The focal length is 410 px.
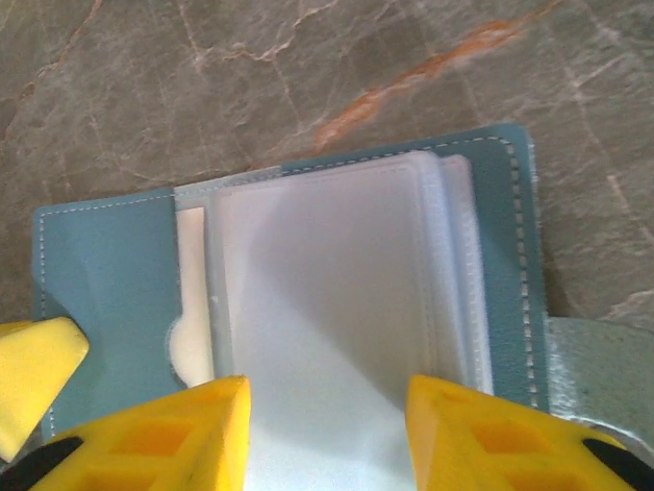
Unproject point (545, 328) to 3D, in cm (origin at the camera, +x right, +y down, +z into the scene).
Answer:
(4.7, 1.8, 8.7)

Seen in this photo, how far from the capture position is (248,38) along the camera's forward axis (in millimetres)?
116

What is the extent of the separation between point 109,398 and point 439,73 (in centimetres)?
14.4

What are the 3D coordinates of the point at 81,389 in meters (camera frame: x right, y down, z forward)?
(-0.086, 0.051, 0.143)

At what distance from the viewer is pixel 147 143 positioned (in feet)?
0.44

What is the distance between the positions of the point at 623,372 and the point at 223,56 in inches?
5.08

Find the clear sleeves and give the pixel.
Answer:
(335, 277)

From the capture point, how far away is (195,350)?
0.410 ft

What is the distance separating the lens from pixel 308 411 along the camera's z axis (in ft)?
0.34

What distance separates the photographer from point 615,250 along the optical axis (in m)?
0.08

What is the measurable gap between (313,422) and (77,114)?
0.14 meters

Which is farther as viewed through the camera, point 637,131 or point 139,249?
point 139,249

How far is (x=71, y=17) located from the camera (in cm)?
14.8

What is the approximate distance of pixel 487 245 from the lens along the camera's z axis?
0.09 m

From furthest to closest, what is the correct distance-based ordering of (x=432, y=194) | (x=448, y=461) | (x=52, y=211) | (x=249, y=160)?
(x=52, y=211)
(x=249, y=160)
(x=432, y=194)
(x=448, y=461)

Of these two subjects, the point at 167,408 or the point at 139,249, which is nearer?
the point at 167,408

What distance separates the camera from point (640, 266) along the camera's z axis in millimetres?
80
